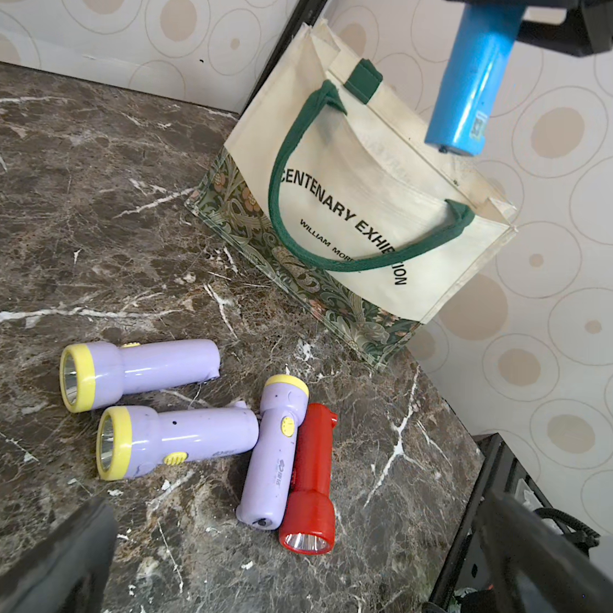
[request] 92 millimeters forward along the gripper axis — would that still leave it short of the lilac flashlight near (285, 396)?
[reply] yes
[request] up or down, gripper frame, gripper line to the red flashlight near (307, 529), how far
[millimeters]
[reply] The TCP, moving up or down in the tool frame to center on the red flashlight near (307, 529), needs to go 185 millimeters down.
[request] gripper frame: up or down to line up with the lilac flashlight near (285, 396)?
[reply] In the gripper frame, the vertical direction toward the lilac flashlight near (285, 396) is down.
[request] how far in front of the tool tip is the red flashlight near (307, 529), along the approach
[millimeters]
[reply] Looking down the gripper's axis, the fingertips are behind the red flashlight near (307, 529) by 120 millimeters.
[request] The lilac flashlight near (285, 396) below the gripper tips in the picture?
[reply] No.
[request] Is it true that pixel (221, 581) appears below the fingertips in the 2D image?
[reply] Yes.
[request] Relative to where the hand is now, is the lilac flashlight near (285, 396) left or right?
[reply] Relative to my fingers, the lilac flashlight near (285, 396) is on my left.
